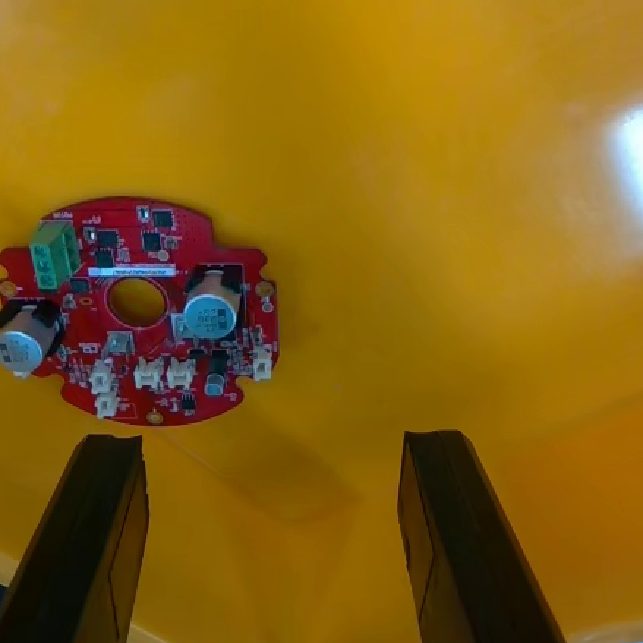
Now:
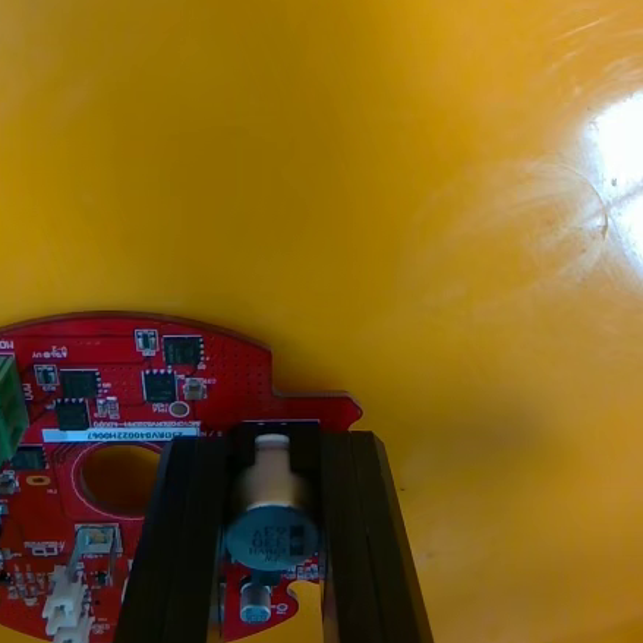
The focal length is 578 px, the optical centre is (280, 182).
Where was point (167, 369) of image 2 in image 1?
[155, 230]
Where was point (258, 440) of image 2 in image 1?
[206, 272]
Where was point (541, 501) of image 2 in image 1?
[397, 338]
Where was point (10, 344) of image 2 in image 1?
[70, 215]
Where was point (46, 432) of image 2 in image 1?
[90, 269]
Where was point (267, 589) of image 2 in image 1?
[221, 378]
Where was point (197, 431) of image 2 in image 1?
[173, 270]
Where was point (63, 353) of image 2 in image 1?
[98, 220]
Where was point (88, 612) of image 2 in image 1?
[116, 392]
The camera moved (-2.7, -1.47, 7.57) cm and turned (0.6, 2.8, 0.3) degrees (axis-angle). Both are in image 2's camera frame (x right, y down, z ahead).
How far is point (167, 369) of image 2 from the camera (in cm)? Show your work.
Match in image 1: (155, 230)
Lens distortion: small
With the camera's turn undone = (155, 230) rotated by (-0.6, -2.8, -0.3) degrees = (125, 237)
Parallax in y = 237 − 369 = -132 px
Pixels from centre = 237 − 182 = 55 px
Depth = (focal length × move down − pixels from centre × move ahead) ÷ parallax = (578 × (-1.47) − 55 × 7.57) ÷ (-132) = (-849.66 − 416.35) ÷ (-132) = -1266.01 ÷ (-132) = 9.6 cm
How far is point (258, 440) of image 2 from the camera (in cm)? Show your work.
Match in image 1: (206, 272)
Lens distortion: small
With the camera's turn undone = (206, 272) rotated by (-0.6, -2.8, -0.3) degrees = (177, 279)
Parallax in y = 279 − 440 = -161 px
Pixels from centre = 279 − 182 = 97 px
Depth = (focal length × move down − pixels from centre × move ahead) ÷ parallax = (578 × (-1.47) − 97 × 7.57) ÷ (-161) = (-849.66 − 734.29) ÷ (-161) = -1583.95 ÷ (-161) = 9.8 cm
